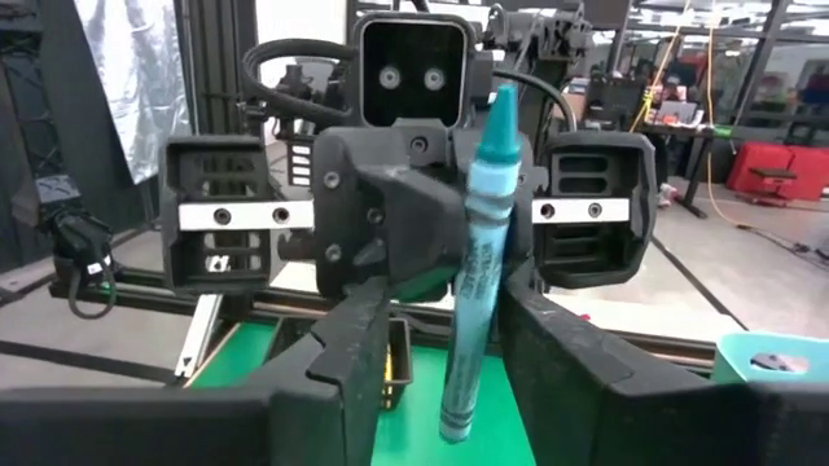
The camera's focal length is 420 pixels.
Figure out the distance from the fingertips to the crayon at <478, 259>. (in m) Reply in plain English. The gap from the gripper tips to the crayon at <478, 259> is around 0.02m.
